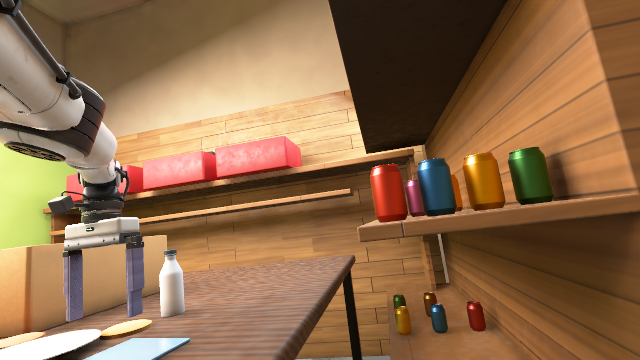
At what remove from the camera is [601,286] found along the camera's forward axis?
1.630 feet

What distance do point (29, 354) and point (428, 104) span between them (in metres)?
1.341

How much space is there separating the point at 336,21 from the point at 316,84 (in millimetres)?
2076

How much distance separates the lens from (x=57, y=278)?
73.6 centimetres

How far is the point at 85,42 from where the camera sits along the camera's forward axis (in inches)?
129.36

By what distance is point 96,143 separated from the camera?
0.368m

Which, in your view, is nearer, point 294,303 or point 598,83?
point 598,83

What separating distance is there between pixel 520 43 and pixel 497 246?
0.600 metres

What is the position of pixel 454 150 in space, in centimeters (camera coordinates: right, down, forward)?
(56.8, -12.5, 125.8)

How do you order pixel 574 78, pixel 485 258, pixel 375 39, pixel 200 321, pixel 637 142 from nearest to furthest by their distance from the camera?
pixel 637 142 → pixel 574 78 → pixel 200 321 → pixel 375 39 → pixel 485 258

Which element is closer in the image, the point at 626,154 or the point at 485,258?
the point at 626,154

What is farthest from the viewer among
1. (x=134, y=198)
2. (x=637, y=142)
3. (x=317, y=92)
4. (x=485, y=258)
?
(x=317, y=92)

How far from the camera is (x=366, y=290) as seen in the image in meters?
2.011

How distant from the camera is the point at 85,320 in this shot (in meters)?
0.756

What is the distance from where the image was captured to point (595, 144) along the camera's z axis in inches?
18.19

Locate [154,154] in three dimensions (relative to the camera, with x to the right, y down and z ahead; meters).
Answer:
(-1.382, -0.213, 2.488)

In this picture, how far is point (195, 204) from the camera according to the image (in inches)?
92.64

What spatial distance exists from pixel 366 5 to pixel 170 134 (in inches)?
90.35

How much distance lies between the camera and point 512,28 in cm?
65.2

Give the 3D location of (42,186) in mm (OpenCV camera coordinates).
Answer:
(-2098, 49, 2253)

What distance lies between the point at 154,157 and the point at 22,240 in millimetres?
1010

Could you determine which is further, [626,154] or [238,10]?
[238,10]

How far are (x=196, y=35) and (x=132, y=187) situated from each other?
5.850ft
